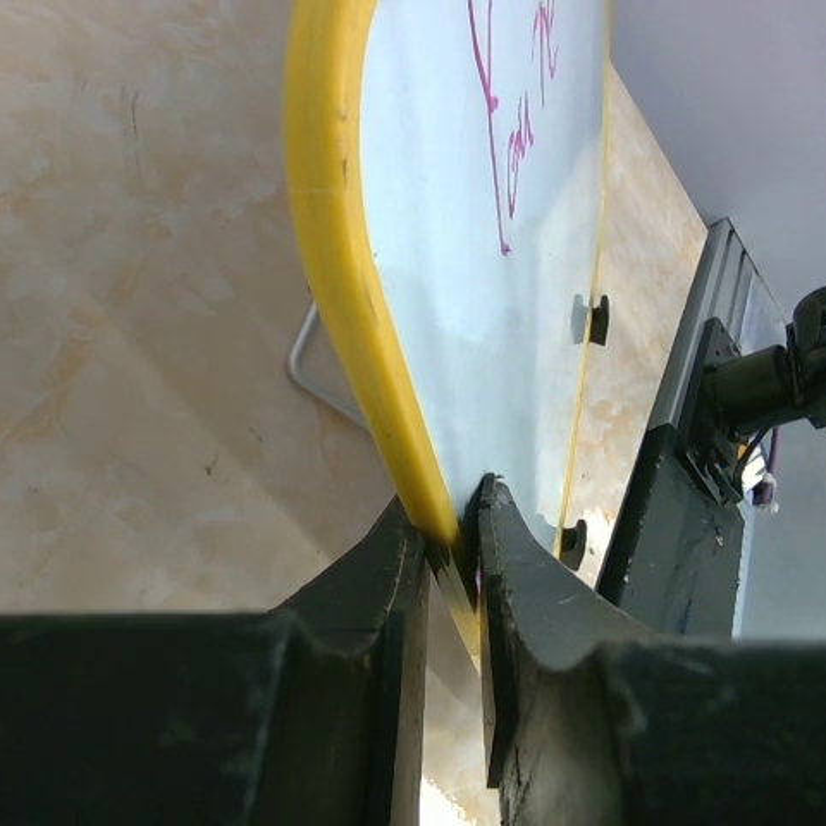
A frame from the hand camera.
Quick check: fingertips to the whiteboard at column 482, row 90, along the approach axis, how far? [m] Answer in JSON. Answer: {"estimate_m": 0.037}
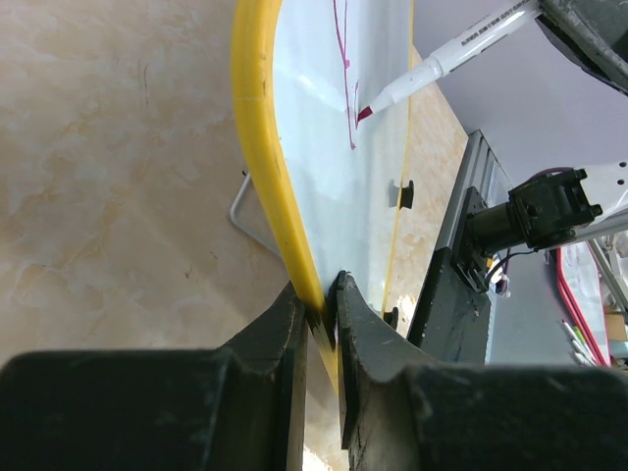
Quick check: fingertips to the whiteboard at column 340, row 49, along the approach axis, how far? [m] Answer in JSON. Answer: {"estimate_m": 0.054}
